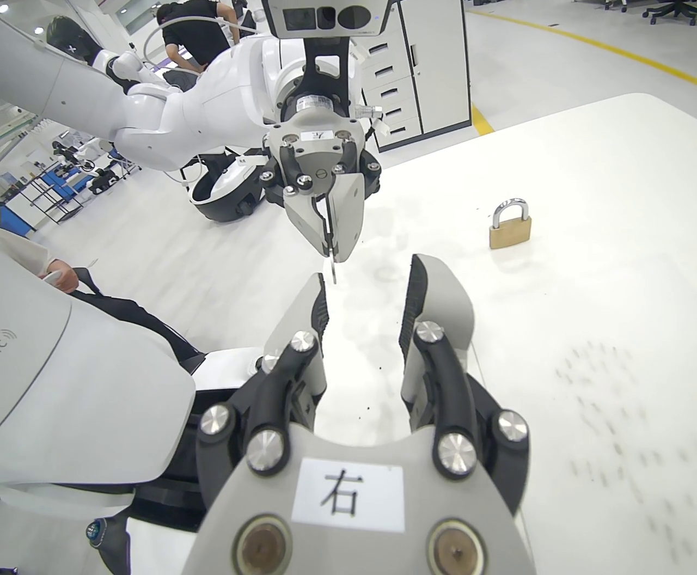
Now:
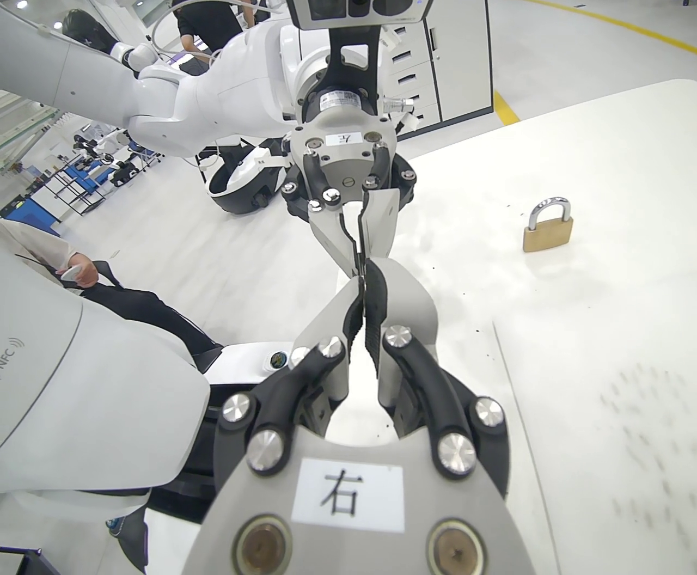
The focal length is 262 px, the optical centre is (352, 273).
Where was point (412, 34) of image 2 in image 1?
[394, 50]
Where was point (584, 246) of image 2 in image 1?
[541, 243]
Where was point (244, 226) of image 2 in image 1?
[228, 234]
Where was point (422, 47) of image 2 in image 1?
[404, 62]
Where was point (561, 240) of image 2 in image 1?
[523, 238]
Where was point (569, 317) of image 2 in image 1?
[528, 304]
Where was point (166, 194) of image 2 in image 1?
[147, 201]
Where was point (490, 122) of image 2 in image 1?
[467, 134]
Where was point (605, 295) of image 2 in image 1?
[560, 284]
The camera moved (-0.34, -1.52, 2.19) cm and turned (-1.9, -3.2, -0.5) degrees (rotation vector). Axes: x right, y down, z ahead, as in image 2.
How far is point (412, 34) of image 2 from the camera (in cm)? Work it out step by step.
Match in image 1: (394, 50)
Lens distortion: too large to triangulate
Depth by eye ≈ 161.1 cm
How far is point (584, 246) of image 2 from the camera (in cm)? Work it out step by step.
Match in image 1: (541, 243)
Lens distortion: too large to triangulate
Depth by eye ≈ 25.7 cm
